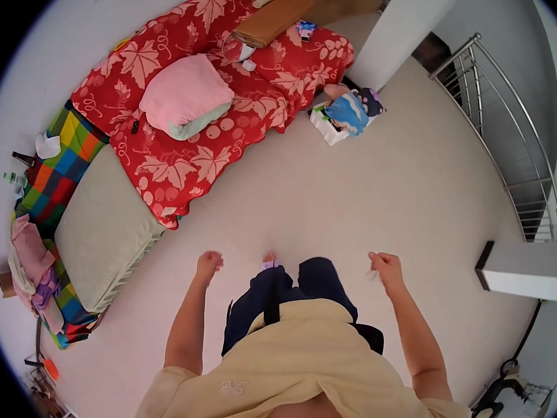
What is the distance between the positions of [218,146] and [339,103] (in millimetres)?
764

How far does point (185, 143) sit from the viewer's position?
965 millimetres

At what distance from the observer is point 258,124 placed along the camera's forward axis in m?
1.085

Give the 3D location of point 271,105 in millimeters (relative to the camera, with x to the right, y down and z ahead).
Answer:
(-48, -540, 1027)

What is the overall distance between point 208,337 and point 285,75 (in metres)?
1.710

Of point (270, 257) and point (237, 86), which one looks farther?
point (270, 257)

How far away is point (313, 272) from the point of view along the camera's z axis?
841 mm

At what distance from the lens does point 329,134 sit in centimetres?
132.4

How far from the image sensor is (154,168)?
955 mm

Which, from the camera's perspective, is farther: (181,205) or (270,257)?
(270,257)

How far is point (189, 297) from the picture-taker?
409mm

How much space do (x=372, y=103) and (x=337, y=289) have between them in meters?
1.152

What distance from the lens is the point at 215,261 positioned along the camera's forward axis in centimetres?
57.6

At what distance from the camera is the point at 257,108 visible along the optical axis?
39.48 inches

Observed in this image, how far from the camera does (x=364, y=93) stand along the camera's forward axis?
1205 millimetres

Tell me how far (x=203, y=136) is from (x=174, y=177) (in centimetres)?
24.6

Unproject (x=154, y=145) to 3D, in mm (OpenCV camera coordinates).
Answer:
(-665, -338, 961)

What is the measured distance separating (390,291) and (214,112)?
1.023 meters

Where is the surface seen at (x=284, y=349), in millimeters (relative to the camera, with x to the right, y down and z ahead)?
(5, 205, 265)

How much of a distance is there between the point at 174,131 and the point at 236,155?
1.360 feet
